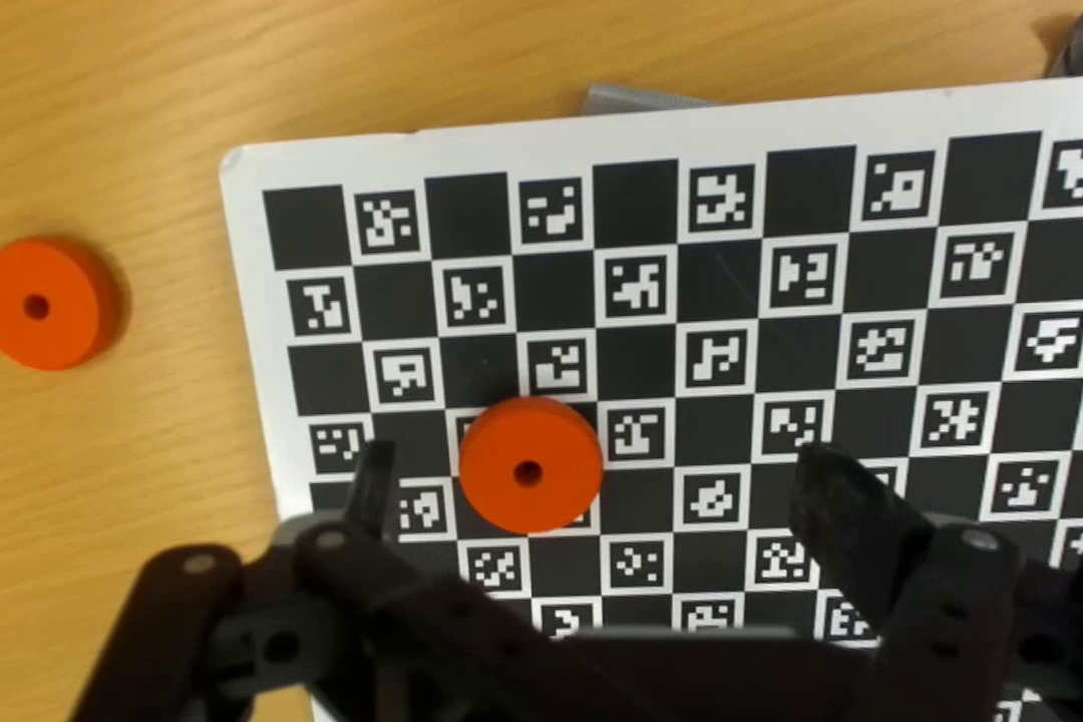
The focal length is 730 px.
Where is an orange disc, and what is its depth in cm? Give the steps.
Position in the image: (530, 447)
Edge pixels: (458, 465), (603, 465)
Size in the image = 603 - 458 = 145 px
Real size ≈ 3.7 cm
Depth = focal length · real size / size in the image = 730 · 3.7 / 145 = 18.6 cm
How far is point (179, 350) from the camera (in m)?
0.22
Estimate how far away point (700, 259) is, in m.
0.18
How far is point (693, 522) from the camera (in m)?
0.20
